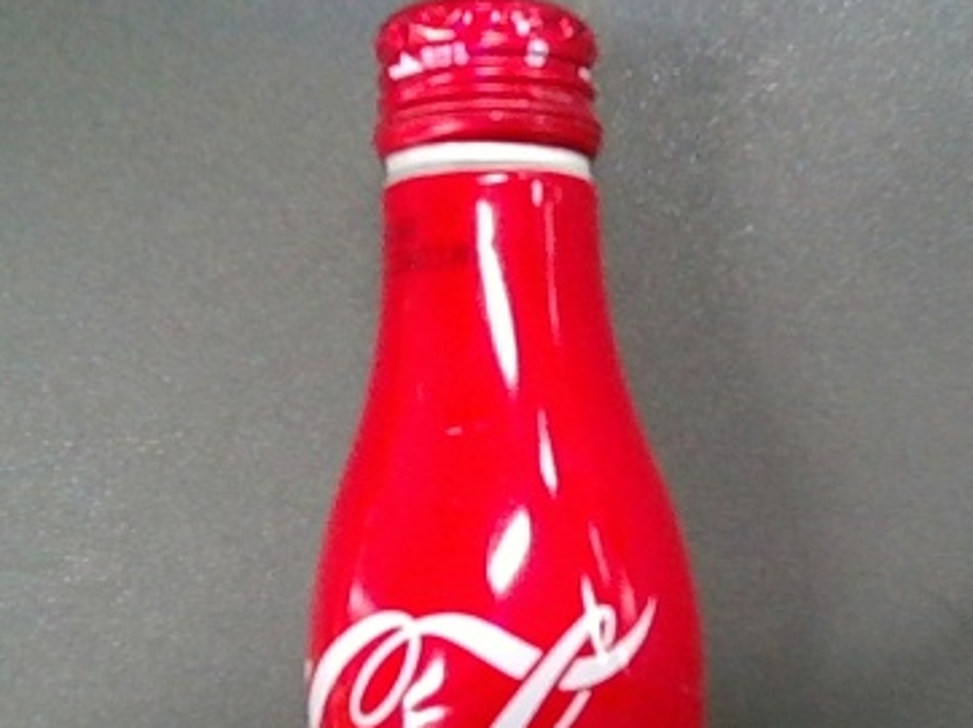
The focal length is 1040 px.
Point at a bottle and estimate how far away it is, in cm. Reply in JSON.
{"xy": [503, 672], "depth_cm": 10.9}
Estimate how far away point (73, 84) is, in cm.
16.3
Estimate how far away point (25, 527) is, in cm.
17.0
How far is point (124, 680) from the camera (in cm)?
17.1
